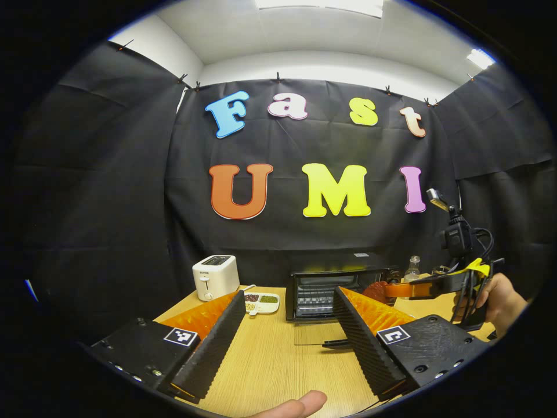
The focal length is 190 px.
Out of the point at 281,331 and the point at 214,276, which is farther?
the point at 214,276

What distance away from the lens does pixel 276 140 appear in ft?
2.970

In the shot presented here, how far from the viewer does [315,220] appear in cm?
86.2

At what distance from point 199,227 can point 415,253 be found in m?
1.149

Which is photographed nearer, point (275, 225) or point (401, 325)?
point (401, 325)

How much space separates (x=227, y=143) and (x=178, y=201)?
0.420 meters

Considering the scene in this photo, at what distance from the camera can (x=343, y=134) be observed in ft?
2.926

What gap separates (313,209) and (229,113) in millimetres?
770

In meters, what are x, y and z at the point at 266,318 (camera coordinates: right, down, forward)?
(-0.043, 0.387, 0.486)

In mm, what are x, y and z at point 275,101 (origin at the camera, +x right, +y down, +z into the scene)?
(-26, -712, 919)

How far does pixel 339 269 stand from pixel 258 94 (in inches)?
44.03

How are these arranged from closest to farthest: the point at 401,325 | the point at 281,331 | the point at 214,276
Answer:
1. the point at 401,325
2. the point at 281,331
3. the point at 214,276

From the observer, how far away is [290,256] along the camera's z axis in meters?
0.843

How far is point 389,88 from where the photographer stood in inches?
34.26

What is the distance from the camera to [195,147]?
860mm

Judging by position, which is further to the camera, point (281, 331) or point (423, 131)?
point (423, 131)

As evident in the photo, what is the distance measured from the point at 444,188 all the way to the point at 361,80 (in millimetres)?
988

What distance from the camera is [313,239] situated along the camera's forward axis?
0.852 m

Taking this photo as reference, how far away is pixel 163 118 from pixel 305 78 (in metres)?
0.918

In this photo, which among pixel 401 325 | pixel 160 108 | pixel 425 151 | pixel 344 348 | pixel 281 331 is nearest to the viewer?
pixel 401 325

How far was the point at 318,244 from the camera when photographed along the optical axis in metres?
0.846

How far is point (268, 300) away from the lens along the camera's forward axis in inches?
23.15

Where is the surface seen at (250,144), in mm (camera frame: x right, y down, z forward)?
(-147, -382, 906)
